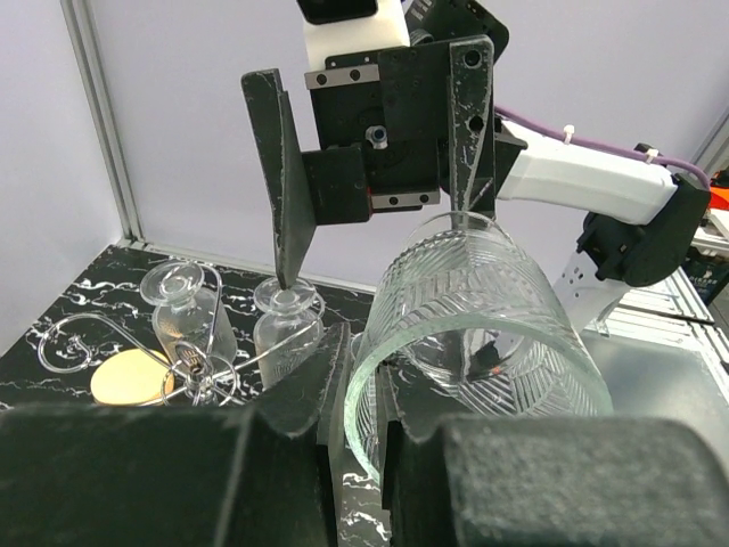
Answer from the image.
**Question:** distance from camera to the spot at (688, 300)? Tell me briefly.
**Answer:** It's 41.0 inches away.

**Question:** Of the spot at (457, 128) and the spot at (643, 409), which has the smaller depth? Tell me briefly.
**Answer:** The nearer one is the spot at (457, 128).

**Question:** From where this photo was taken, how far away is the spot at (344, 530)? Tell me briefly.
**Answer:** Its depth is about 22.8 inches.

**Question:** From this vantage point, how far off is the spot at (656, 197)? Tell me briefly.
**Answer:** Estimated at 16.5 inches.

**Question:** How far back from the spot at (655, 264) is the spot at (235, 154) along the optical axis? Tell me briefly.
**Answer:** By about 14.7 inches.

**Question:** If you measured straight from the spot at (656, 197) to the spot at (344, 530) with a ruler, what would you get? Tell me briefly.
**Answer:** Approximately 21.0 inches.

